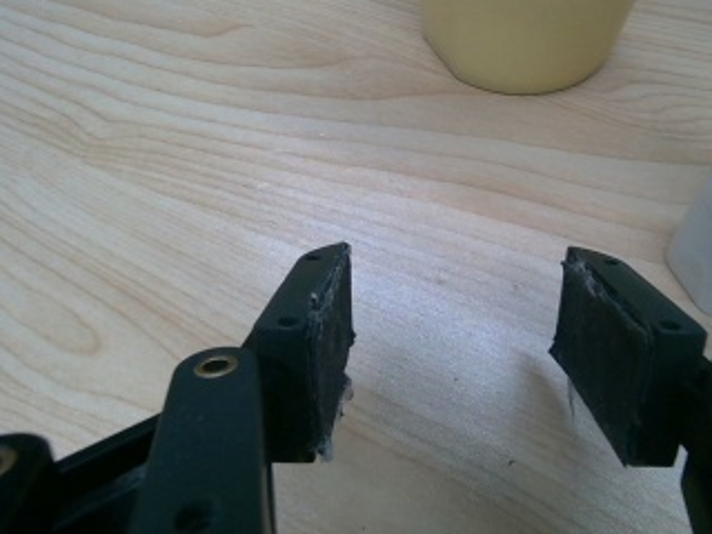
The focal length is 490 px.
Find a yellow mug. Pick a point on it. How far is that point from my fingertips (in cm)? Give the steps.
Where the fingertips would meet: pixel (455, 295), depth ≈ 11.2 cm
Yellow mug: pixel (521, 47), depth ≈ 15.2 cm
Forward = object depth − fingertip depth = 15.2 − 11.2 = 4.0 cm
Right of the fingertips ≈ 2.4 cm
Down from the fingertips ≈ -7.6 cm
Total distance = √(forward² + right² + down²) = √(4.0² + 2.4² + (-7.6)²) = 8.9 cm
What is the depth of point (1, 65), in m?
0.187
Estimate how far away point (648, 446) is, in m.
0.074
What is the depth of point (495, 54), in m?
0.156
